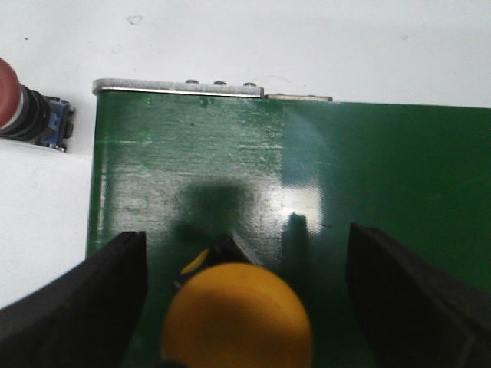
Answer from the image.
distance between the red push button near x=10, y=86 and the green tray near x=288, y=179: 13 cm.
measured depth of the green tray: 18 cm.
